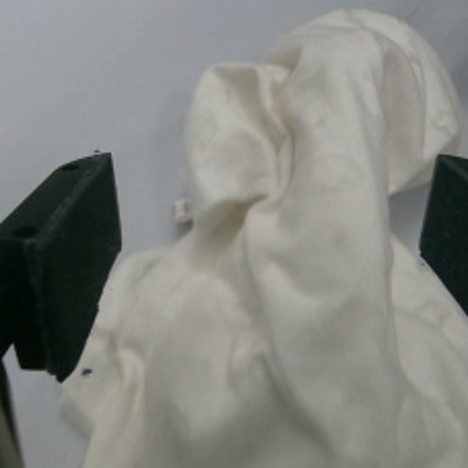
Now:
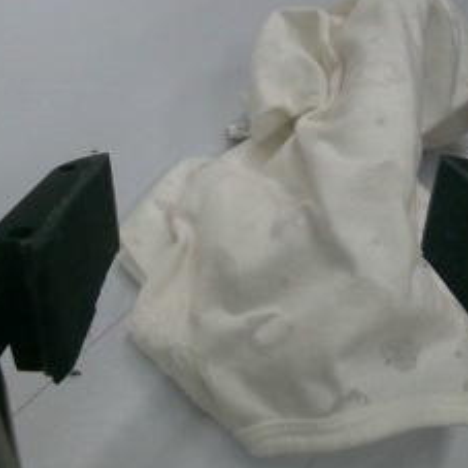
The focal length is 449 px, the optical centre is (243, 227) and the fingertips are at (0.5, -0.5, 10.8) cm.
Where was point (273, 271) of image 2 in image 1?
[232, 434]
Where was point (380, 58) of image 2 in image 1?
[331, 151]
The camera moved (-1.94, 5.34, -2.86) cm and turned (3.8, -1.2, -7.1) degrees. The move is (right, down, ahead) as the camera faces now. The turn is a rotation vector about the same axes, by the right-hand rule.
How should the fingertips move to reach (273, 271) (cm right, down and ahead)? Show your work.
Match in image 1: (232, 434)
Lens distortion: small
Corrected for the turn = (232, 434) rotated by (-3.8, 1.2, 7.1) degrees = (213, 469)
Disparity in y = 469 - 271 = 198 px
Pixels from centre = 469 - 227 = 242 px
Depth = (focal length * move down - pixels from centre * move ahead) / disparity = (449 * 5.34 - 242 * (-2.86)) / 198 = (2397.66 - (-692.12)) / 198 = 3089.78 / 198 = 15.6 cm
Right of the camera = (x - centre x) * depth / focal length = (273 - 243) * 15.6 / 449 = 1.0 cm
Down from the camera = (y - centre y) * depth / focal length = (271 - 227) * 15.6 / 449 = 1.5 cm
From the fingertips = (right, down, depth) - fingertips = (1.0, 1.5, 15.6) - (0.5, -0.5, 10.8) = (0.5, 2.0, 4.8) cm
Between the fingers? no
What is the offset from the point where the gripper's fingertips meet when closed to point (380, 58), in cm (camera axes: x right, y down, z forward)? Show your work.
Match in image 1: (331, 151)
Lens distortion: small
Corrected for the turn = (331, 151) rotated by (-3.8, 1.2, 7.1) degrees = (347, 193)
Disparity in y = 193 - 58 = 135 px
Pixels from centre = 193 - 227 = -34 px
Depth = (focal length * move down - pixels from centre * move ahead) / disparity = (449 * 5.34 - (-34) * (-2.86)) / 135 = (2397.66 - 97.24) / 135 = 2300.42 / 135 = 17.0 cm
Right of the camera = (x - centre x) * depth / focal length = (380 - 243) * 17.0 / 449 = 5.2 cm
Down from the camera = (y - centre y) * depth / focal length = (58 - 227) * 17.0 / 449 = -6.4 cm
From the fingertips = (right, down, depth) - fingertips = (5.2, -6.4, 17.0) - (0.5, -0.5, 10.8) = (4.7, -5.9, 6.2) cm
Between the fingers? no
